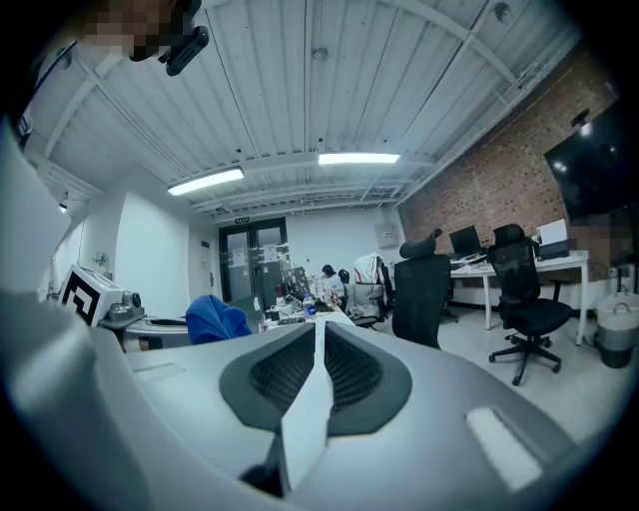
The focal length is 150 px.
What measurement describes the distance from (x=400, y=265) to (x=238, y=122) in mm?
2279

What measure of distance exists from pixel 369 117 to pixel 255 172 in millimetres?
1794

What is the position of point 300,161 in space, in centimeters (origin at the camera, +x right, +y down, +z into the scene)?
(-27.1, -130.4, 205.6)

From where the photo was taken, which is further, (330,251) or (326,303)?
(330,251)

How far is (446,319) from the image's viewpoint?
1924 mm

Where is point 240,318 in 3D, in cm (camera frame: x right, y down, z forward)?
(-11.0, 9.8, 19.0)

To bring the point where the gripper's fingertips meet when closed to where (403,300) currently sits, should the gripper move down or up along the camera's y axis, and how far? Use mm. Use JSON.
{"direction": "down", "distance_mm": 292}

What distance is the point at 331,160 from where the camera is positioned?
1862 millimetres

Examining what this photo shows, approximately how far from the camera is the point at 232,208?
3.281m

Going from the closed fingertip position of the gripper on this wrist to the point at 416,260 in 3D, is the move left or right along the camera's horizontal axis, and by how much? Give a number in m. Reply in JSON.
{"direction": "right", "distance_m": 0.632}

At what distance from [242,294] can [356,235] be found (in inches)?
132.29

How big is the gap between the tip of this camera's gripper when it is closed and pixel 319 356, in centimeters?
56.8

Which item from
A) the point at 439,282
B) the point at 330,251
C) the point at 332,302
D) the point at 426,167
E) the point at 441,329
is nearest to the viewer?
the point at 439,282

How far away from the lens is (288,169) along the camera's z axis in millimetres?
2432

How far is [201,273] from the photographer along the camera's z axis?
2.856 metres

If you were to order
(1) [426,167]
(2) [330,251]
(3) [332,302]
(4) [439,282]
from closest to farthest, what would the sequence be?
(4) [439,282] → (3) [332,302] → (1) [426,167] → (2) [330,251]

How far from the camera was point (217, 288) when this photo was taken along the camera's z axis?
11.227 ft

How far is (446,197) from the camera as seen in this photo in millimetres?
2245

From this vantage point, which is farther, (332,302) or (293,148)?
(293,148)

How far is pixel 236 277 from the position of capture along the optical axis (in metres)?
3.727

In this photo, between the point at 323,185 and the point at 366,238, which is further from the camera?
the point at 366,238

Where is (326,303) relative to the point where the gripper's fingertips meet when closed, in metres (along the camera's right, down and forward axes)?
(0.082, 0.429, 1.193)

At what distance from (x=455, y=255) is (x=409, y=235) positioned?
149.1 centimetres

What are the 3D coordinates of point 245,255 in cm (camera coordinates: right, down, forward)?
(-194.7, 17.4, 381.4)

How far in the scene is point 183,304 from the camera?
84.05 inches

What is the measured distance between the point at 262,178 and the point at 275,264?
210.0cm

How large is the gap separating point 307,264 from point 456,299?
3.333m
